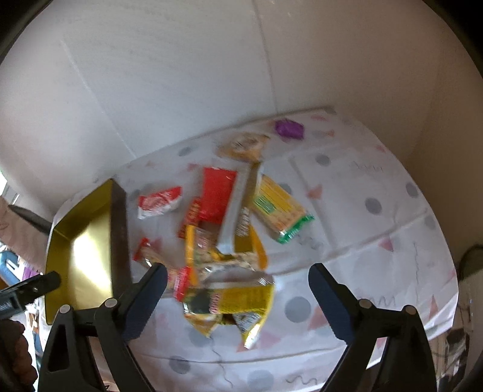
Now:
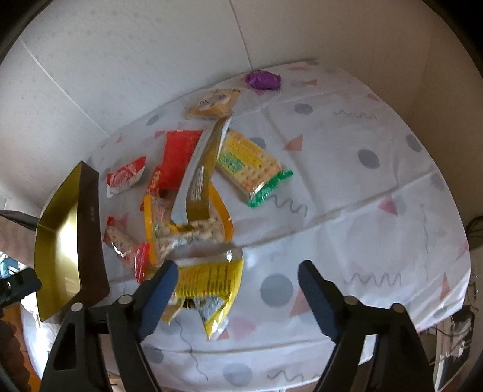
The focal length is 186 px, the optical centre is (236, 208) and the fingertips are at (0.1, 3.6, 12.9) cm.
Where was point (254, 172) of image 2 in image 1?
[284, 215]
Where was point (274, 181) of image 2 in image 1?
[299, 223]
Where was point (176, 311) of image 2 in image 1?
[214, 326]
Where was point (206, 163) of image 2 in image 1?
[246, 205]
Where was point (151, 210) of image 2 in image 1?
[194, 238]
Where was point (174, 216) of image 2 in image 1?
[220, 247]
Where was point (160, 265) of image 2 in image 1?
[199, 286]
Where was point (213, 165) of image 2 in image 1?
[251, 206]
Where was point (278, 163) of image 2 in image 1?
[303, 209]
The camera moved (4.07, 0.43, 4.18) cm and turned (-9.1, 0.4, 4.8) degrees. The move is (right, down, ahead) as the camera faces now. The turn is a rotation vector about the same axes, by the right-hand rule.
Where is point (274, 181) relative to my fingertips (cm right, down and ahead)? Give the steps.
Same point in image 1: (299, 223)
Lens distortion: too large to triangulate
Estimated depth ≈ 19.0 cm
Right of the camera ≈ 4.0 cm
Down from the camera ≈ -2.9 cm
Offset = (right, down, depth) - fingertips = (4.0, -2.9, 19.0) - (0.1, 3.6, 12.9) = (3.9, -6.5, 6.1) cm
Would closing now pinch that exact spot? no
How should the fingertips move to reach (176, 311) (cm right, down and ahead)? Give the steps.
Same point in image 1: (214, 326)
Lens distortion: too large to triangulate
Estimated depth ≈ 14.9 cm
Right of the camera ≈ -5.7 cm
Down from the camera ≈ 9.8 cm
Offset = (right, down, depth) - fingertips = (-5.7, 9.8, 14.9) - (0.1, 3.6, 12.9) = (-5.8, 6.2, 2.0) cm
Would closing now pinch that exact spot? no
